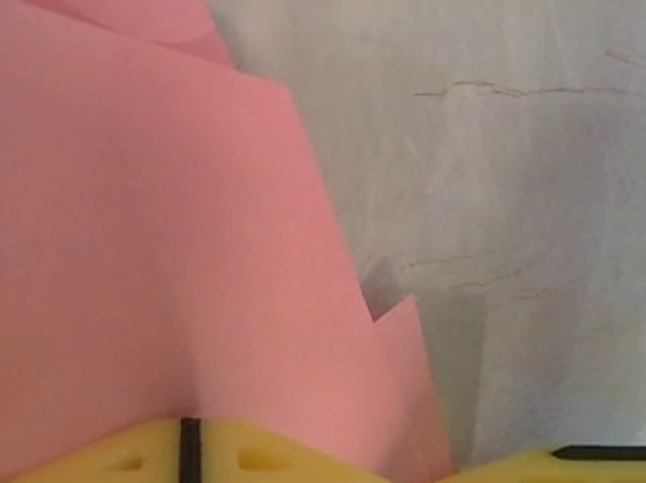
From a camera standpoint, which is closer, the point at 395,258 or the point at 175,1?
the point at 175,1

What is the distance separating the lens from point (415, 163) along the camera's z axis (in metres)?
0.118

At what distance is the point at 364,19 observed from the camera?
0.103 metres

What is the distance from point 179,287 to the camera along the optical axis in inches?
3.51

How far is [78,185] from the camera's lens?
0.251 feet

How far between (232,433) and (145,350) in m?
0.013

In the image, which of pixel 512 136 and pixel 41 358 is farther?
pixel 512 136

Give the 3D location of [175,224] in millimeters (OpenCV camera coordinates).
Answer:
(-16, -2, 87)

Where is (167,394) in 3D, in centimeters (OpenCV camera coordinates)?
(-1.8, 1.7, 9.1)

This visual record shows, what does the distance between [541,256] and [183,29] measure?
9.0 centimetres

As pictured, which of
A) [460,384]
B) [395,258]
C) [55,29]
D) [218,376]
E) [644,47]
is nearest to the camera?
[55,29]

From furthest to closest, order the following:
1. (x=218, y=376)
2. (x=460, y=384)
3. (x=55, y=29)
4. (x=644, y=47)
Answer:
(x=644, y=47) > (x=460, y=384) > (x=218, y=376) > (x=55, y=29)

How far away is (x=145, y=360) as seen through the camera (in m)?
0.088

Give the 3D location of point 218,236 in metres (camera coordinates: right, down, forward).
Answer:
(-0.012, -0.001, 0.092)

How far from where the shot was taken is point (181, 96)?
0.274 ft

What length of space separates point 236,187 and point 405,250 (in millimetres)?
36

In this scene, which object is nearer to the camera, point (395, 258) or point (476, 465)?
point (395, 258)

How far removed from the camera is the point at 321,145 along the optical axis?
0.103 metres

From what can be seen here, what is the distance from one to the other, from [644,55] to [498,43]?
5.1 centimetres

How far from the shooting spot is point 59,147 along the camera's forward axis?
7.4 centimetres

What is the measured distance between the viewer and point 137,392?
0.088 meters
